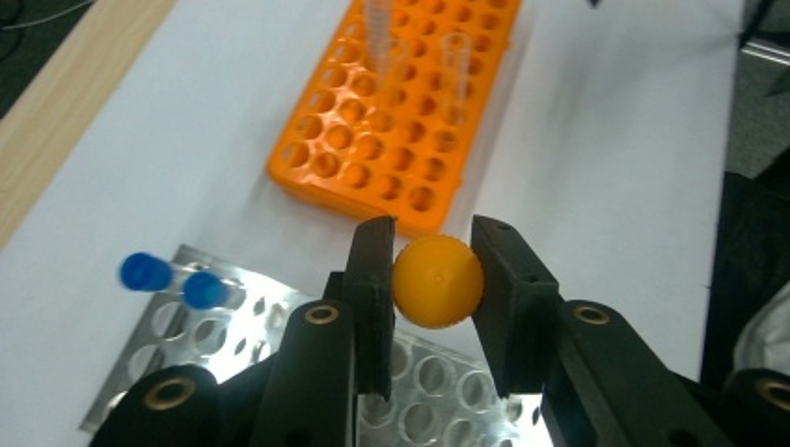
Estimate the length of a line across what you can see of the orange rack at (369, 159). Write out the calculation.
Actual span: about 12.2 cm
Edge pixels: (318, 68), (478, 123)
Span in pixels = sqrt((478 - 318)^2 + (123 - 68)^2) = 169 px
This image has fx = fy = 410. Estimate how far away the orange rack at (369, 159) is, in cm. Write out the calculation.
Depth = focal length * actual span / span in pixels = 410 * 12.2 / 169 = 29.6 cm
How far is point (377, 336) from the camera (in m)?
0.08
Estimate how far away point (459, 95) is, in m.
0.25
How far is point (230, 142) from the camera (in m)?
0.33
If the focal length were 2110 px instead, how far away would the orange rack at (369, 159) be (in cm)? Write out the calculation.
Depth = focal length * actual span / span in pixels = 2110 * 12.2 / 169 = 152.3 cm
